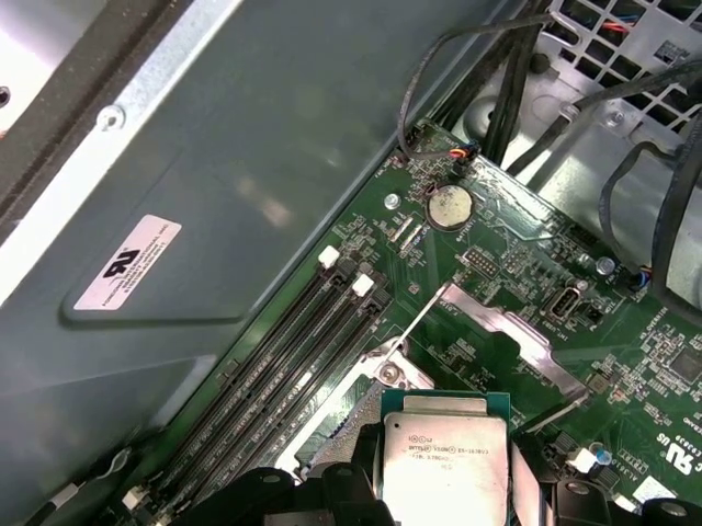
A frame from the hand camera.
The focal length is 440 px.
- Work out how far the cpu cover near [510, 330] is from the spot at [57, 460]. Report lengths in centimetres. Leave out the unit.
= 16.8
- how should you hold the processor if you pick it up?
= by its edges, gently
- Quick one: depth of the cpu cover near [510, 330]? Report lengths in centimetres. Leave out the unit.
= 14.7
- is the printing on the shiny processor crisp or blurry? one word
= blurry
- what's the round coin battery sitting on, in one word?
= motherboard
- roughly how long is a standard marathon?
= about 42 km
